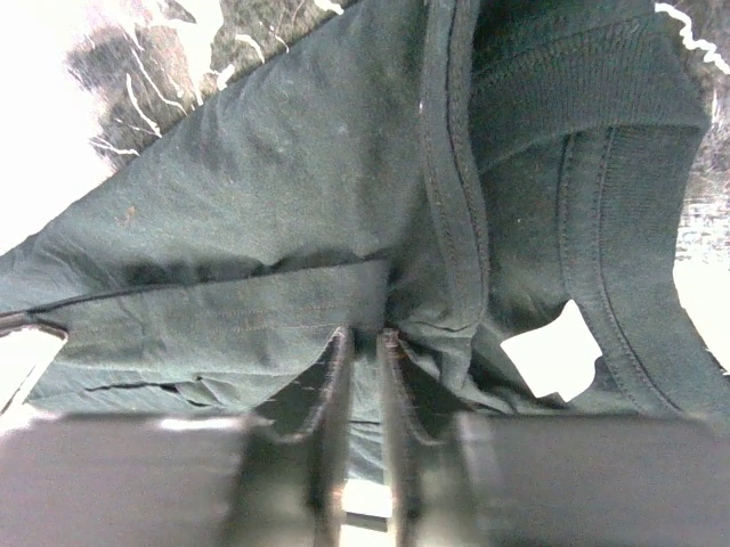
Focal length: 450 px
Question: distance camera the cloth at 333,194
Measure in cm.
Answer: 13.4 cm

Question: I'm curious how wide the small white neck label at 553,356 is. Measure in cm.
Answer: 2.7 cm

